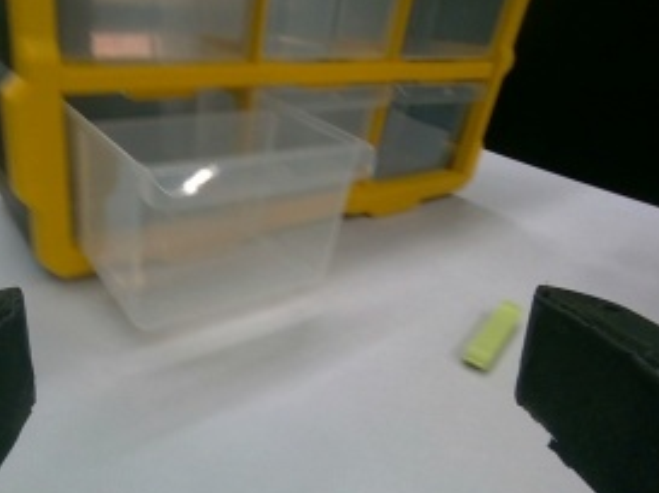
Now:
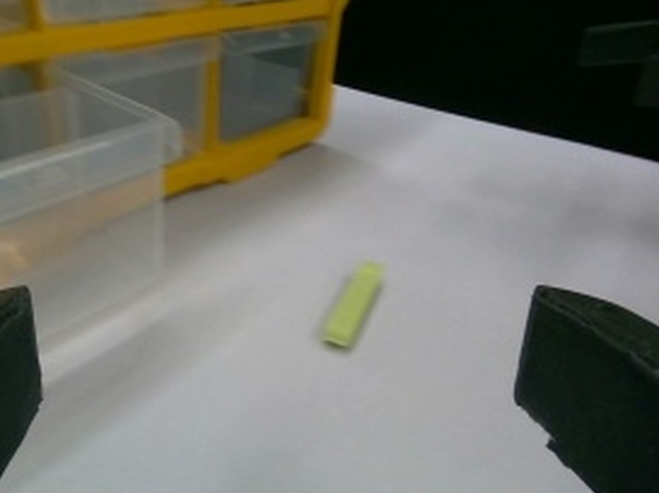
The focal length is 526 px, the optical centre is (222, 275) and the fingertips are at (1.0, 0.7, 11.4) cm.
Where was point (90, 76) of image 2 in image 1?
[292, 103]
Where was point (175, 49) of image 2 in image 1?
[354, 92]
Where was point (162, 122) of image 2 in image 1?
[359, 144]
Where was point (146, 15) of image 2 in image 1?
[336, 61]
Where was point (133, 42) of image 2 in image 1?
[323, 82]
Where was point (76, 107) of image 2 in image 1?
[274, 127]
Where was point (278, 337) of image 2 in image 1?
[420, 350]
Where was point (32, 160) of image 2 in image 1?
[264, 157]
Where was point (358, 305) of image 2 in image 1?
[497, 336]
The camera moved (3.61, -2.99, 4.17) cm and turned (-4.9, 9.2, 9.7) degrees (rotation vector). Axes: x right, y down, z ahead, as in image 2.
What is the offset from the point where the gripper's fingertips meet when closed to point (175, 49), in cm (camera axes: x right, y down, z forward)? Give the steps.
Match in image 1: (354, 92)
Lens distortion: small
With the camera's turn undone = (354, 92) rotated by (4.9, -9.2, -9.7) degrees = (234, 32)
Shift in x = 234 - 175 = 59 px
Pixels from centre = 234 - 222 = 12 px
Depth = (focal length * move right - pixels from centre * move ahead) / shift = (526 * 3.61 - 12 * 4.17) / 59 = (1898.86 - 50.04) / 59 = 1848.82 / 59 = 31.3 cm
Right of the camera = (x - centre x) * depth / focal length = (175 - 222) * 31.3 / 526 = -2.8 cm
Down from the camera = (y - centre y) * depth / focal length = (49 - 275) * 31.3 / 526 = -13.4 cm
From the fingertips = (right, down, depth) - fingertips = (-2.8, -13.4, 31.3) - (1.0, 0.7, 11.4) = (-3.8, -14.1, 19.9) cm
Between the fingers? no
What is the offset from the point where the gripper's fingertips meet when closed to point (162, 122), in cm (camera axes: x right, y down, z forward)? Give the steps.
Match in image 1: (359, 144)
Lens distortion: small
With the camera's turn undone = (359, 144) rotated by (4.9, -9.2, -9.7) degrees = (247, 85)
Shift in x = 247 - 162 = 85 px
Pixels from centre = 247 - 222 = 25 px
Depth = (focal length * move right - pixels from centre * move ahead) / shift = (526 * 3.61 - 25 * 4.17) / 85 = (1898.86 - 104.25) / 85 = 1794.61 / 85 = 21.1 cm
Right of the camera = (x - centre x) * depth / focal length = (162 - 222) * 21.1 / 526 = -2.4 cm
Down from the camera = (y - centre y) * depth / focal length = (122 - 275) * 21.1 / 526 = -6.1 cm
From the fingertips = (right, down, depth) - fingertips = (-2.4, -6.1, 21.1) - (1.0, 0.7, 11.4) = (-3.4, -6.8, 9.7) cm
Between the fingers? no
